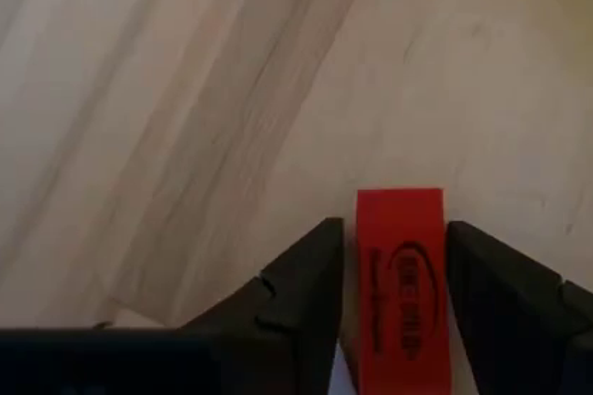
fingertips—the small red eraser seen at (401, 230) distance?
1.1cm
